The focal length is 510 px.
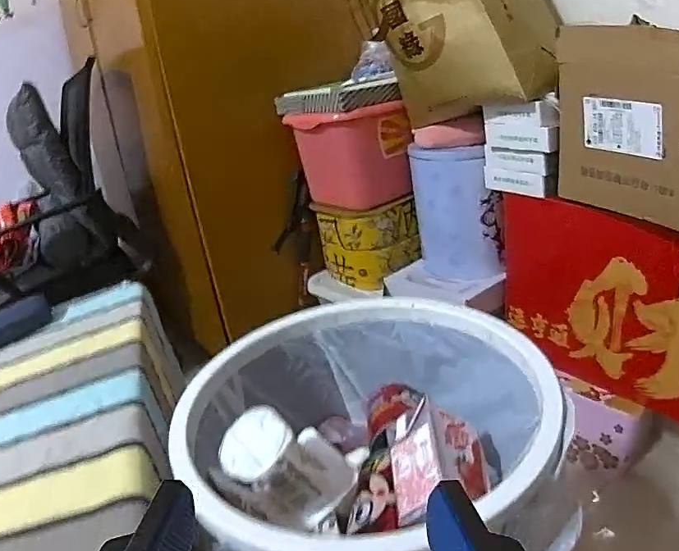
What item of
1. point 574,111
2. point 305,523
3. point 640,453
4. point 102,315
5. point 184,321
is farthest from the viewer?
point 184,321

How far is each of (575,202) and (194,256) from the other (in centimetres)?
75.1

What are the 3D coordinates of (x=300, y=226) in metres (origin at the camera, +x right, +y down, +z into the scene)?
(-0.085, -0.110, 1.128)

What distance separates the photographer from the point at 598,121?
0.620 meters

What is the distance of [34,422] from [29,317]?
7.88 inches

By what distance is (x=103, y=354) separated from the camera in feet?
1.356

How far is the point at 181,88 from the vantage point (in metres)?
0.896

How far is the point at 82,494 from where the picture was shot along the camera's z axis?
0.832 ft

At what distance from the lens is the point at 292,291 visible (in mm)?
1175

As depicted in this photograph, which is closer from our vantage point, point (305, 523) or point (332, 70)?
point (305, 523)

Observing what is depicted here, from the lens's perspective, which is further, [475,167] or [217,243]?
[217,243]

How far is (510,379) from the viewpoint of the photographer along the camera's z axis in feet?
1.057

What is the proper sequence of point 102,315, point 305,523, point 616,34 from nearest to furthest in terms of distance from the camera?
point 305,523
point 102,315
point 616,34

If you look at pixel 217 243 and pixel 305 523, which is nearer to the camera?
pixel 305 523

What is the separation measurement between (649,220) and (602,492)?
1.613 feet

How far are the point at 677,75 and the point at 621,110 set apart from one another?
0.104 metres

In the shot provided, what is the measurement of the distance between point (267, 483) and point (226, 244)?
0.838 m

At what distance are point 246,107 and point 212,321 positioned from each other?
479 mm

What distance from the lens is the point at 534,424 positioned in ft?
0.898

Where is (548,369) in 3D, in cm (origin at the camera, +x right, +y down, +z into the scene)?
(12.8, 5.3, 28.8)

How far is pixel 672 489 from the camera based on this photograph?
2.396 feet

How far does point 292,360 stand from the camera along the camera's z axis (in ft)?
1.291

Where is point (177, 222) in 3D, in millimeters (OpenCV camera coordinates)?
(-342, -121, 1046)
